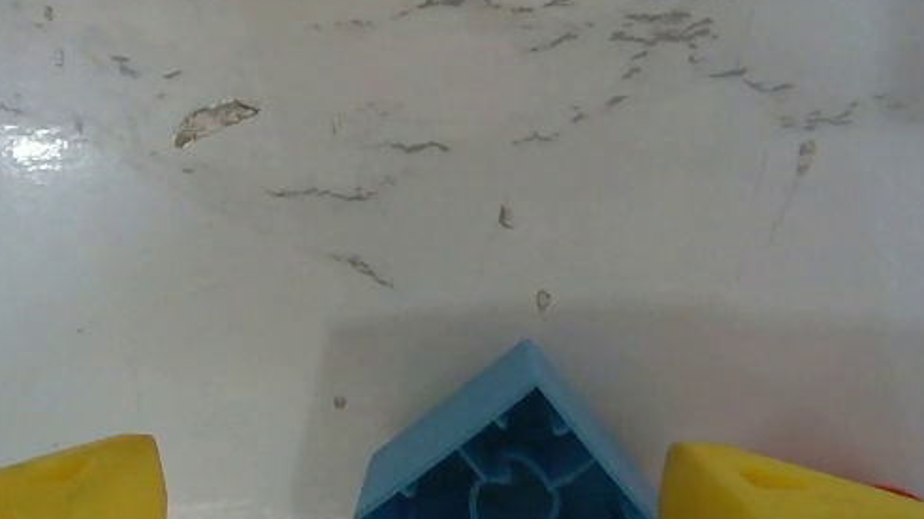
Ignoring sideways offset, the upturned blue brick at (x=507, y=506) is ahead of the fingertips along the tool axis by 0.9 cm.
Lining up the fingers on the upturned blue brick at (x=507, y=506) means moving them 1.4 cm right and 1.5 cm down.
